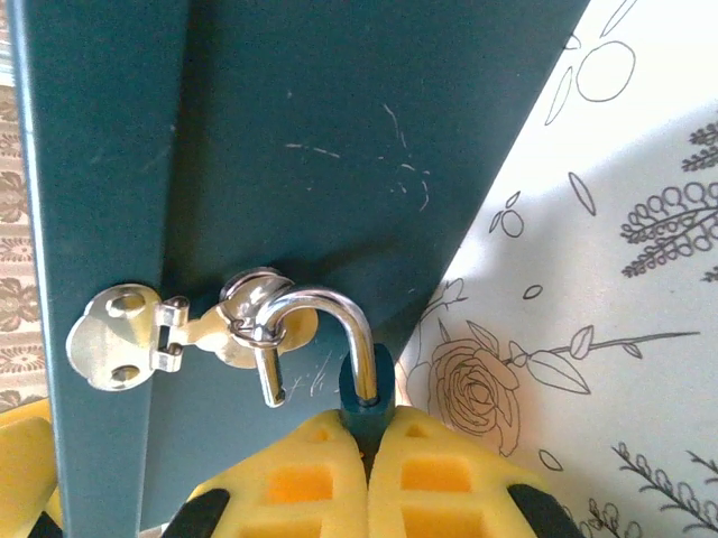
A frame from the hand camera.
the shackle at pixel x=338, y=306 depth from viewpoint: 7.2 centimeters
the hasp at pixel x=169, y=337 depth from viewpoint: 7.1 centimeters
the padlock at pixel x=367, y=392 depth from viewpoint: 8.0 centimeters
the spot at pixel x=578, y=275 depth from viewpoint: 7.2 centimeters
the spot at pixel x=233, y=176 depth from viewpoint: 6.3 centimeters
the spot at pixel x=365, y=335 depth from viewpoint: 7.6 centimeters
